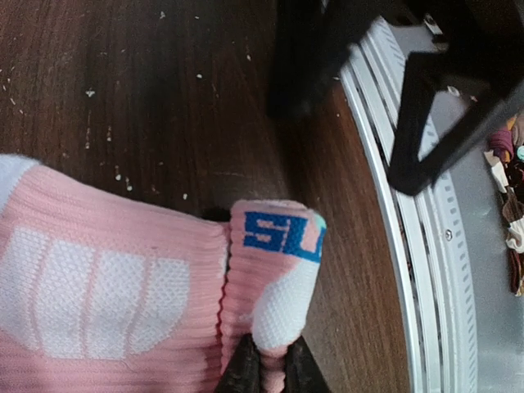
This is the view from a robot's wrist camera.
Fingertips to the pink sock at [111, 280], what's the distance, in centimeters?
6.1 cm
